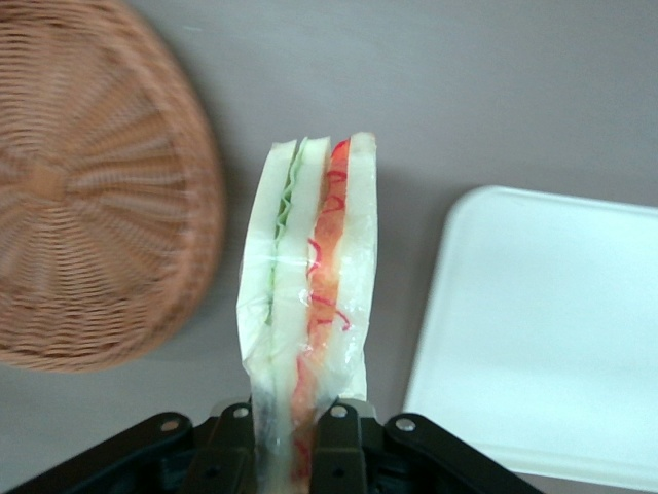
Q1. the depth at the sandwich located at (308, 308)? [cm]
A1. From the lens, the sandwich located at (308, 308) is about 13.6 centimeters away.

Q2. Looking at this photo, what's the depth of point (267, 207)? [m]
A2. The distance between the lens and point (267, 207) is 0.156 meters.

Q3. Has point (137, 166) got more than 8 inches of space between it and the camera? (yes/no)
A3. yes

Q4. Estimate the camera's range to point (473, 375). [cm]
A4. From the lens, point (473, 375) is about 36.1 centimeters away.

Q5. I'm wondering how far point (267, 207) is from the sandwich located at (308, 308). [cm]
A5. The distance from the sandwich located at (308, 308) to point (267, 207) is 4.5 centimeters.

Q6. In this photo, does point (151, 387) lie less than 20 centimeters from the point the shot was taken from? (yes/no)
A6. no

